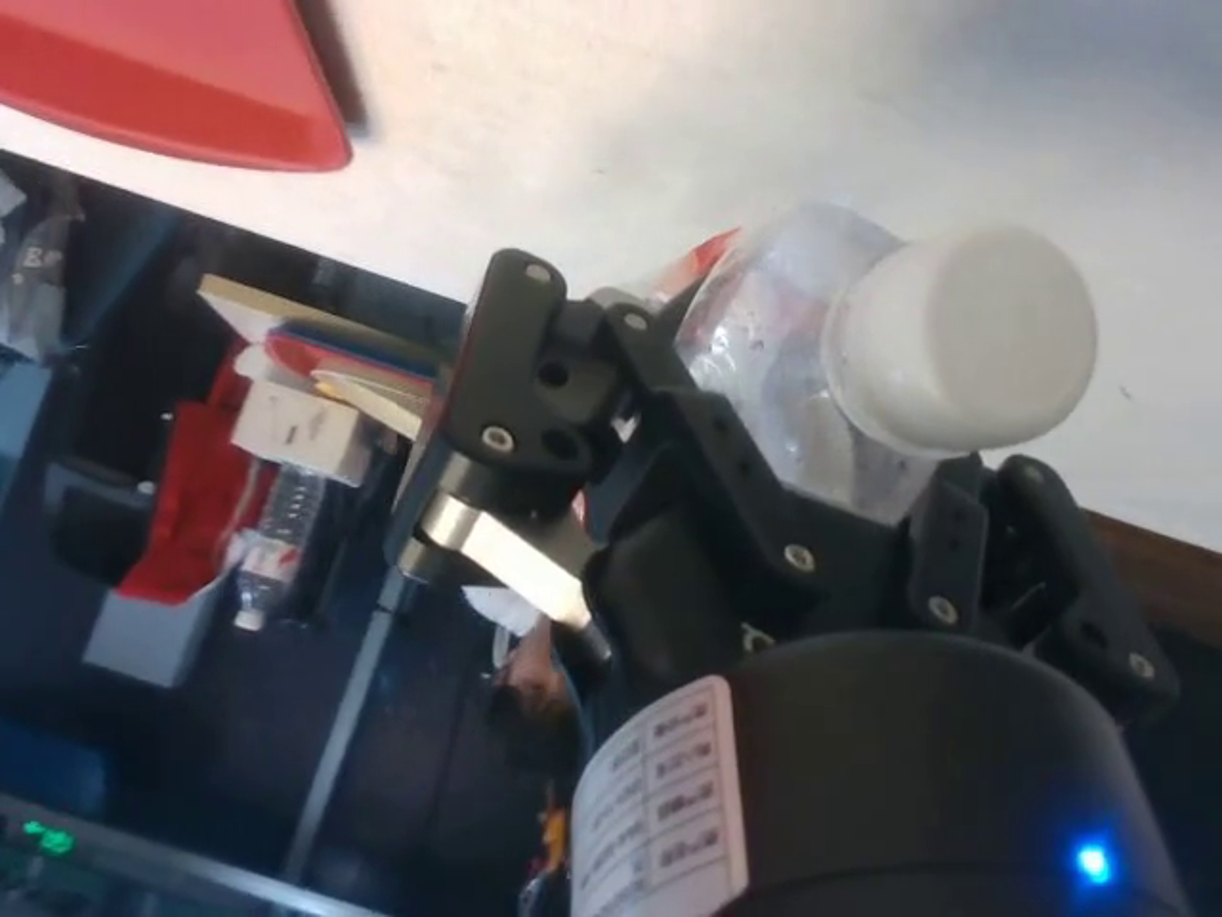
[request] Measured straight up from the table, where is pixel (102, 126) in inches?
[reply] roughly 1.2 inches
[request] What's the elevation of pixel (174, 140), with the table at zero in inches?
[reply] roughly 1.1 inches
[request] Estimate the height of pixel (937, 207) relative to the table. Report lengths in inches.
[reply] roughly 0.0 inches
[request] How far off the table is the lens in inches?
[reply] roughly 6.3 inches
